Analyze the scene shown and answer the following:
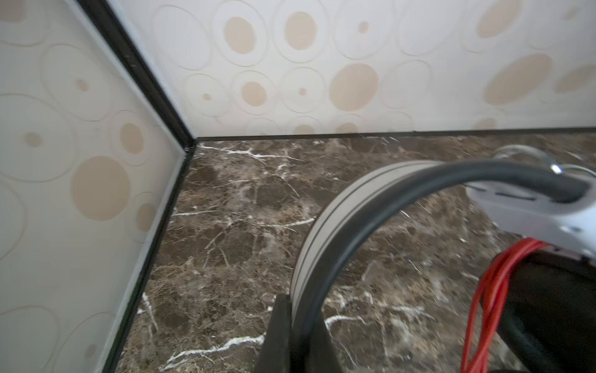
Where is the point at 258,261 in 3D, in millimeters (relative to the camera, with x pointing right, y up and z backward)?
(-67, -127, -378)

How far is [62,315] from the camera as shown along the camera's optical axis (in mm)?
303

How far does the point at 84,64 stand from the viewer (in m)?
0.340

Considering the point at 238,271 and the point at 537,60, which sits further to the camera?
the point at 537,60

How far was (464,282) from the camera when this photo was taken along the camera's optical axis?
0.338 metres

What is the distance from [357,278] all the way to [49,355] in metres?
0.456

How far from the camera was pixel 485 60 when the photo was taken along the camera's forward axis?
1.327 ft

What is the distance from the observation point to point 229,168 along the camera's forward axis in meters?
0.493

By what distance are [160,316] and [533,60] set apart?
0.809 m

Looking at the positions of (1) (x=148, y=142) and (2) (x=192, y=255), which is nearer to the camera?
(2) (x=192, y=255)

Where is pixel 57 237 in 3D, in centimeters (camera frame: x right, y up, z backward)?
(-34.2, -6.8, -29.9)

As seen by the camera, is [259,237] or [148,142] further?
[148,142]

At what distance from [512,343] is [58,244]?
50.2 centimetres

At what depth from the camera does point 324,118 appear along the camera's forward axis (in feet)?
1.719

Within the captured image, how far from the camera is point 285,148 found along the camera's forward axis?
0.513 m

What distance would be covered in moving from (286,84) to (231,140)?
196 mm

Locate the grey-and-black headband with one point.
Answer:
(351, 207)

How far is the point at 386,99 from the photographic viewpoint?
1.566 feet
